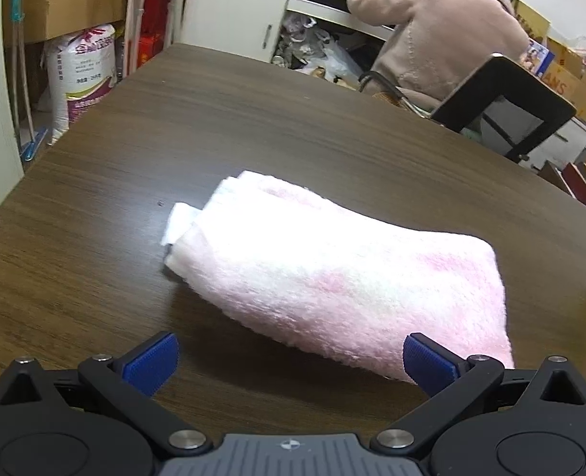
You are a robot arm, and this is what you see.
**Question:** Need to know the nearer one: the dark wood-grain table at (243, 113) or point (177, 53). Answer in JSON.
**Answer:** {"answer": "dark wood-grain table at (243, 113)"}

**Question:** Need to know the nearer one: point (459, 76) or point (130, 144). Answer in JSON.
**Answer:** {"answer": "point (130, 144)"}

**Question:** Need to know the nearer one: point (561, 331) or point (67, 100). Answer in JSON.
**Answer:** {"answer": "point (561, 331)"}

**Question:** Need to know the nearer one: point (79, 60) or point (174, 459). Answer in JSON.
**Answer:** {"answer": "point (174, 459)"}

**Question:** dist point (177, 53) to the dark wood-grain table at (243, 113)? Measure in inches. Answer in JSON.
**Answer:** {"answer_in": 7.7}

